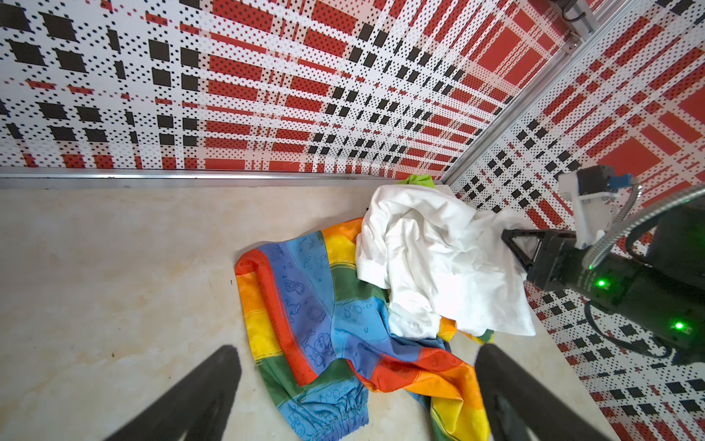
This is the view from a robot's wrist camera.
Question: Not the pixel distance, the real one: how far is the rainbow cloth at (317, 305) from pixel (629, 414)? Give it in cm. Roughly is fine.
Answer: 77

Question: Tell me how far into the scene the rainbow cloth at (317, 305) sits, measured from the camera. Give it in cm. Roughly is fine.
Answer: 34

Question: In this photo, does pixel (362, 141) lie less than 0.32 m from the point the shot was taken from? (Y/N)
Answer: N

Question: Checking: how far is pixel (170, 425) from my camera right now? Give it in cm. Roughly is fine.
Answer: 7

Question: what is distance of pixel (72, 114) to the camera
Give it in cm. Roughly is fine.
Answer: 32

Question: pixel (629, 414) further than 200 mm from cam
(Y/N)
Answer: Y

